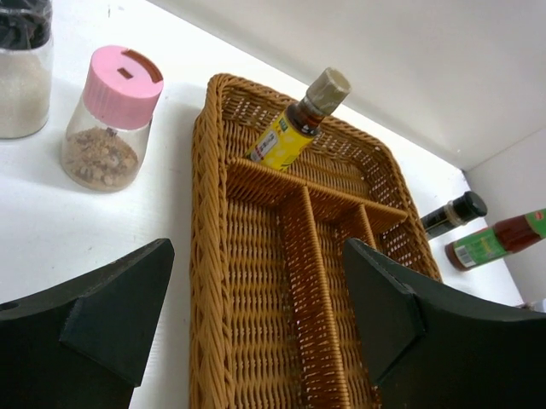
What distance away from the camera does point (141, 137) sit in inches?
9.92

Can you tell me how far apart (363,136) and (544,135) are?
554 millimetres

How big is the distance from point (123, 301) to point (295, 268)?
0.234 meters

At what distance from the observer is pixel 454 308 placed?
6.8 centimetres

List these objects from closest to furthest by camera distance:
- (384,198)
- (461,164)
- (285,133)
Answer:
(285,133) < (384,198) < (461,164)

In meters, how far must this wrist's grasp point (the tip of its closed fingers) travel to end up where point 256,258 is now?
0.178

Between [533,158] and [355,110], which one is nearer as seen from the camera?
[355,110]

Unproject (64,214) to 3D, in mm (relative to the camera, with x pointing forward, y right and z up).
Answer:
(255, -157, -4)

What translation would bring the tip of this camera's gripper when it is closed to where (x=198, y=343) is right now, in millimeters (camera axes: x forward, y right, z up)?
(94, -46, -82)

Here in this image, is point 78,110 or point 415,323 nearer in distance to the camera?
point 415,323

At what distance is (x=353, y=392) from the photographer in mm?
309

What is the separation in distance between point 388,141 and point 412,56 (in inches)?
6.16

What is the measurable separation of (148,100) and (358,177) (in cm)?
34.9

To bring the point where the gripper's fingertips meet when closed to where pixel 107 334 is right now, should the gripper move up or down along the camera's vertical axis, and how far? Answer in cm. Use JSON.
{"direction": "down", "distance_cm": 1.8}

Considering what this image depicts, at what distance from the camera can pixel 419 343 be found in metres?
0.072

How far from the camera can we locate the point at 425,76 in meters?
0.611

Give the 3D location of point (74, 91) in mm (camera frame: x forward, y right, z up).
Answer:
(315, -184, 113)

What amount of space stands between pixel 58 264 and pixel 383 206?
335mm

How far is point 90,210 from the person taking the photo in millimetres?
268

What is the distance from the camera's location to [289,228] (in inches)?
13.51

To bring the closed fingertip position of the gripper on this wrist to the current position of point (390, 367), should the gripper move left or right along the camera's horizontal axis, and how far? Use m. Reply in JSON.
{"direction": "right", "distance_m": 0.039}

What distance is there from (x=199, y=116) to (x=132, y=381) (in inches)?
11.90

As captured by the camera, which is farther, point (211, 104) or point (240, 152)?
point (240, 152)

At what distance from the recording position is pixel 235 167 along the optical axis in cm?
30.1

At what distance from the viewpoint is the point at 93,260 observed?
0.821 ft

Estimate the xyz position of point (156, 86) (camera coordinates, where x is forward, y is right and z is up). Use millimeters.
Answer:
(225, -75, 84)

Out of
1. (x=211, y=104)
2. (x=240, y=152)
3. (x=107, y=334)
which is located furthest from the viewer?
(x=240, y=152)
